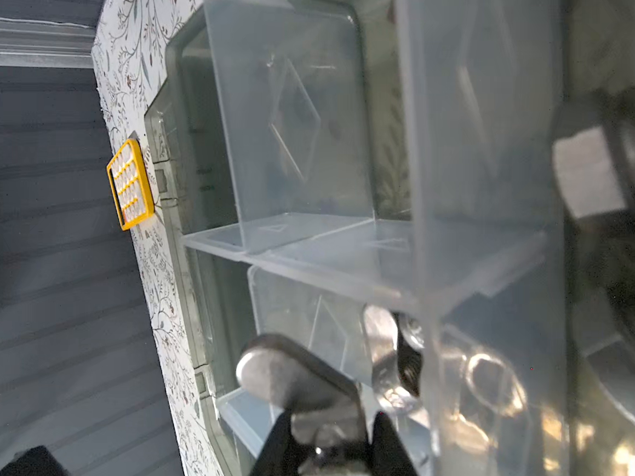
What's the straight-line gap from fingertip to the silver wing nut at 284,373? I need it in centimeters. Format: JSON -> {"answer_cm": 2.1}
